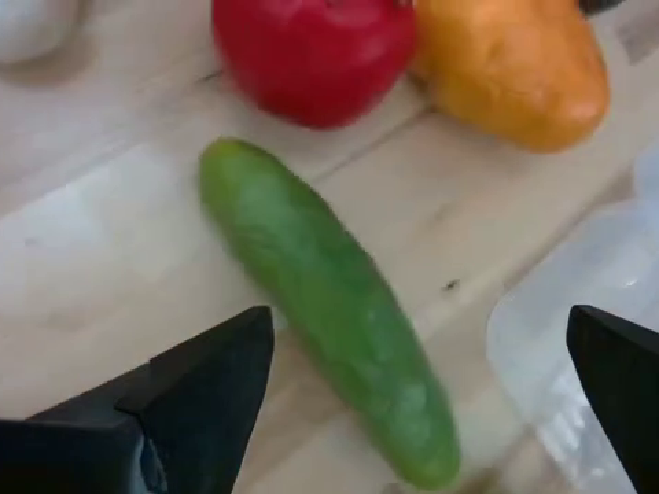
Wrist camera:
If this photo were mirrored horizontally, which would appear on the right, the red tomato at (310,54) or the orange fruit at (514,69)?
the red tomato
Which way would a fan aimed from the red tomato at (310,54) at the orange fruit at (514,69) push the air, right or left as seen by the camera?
right
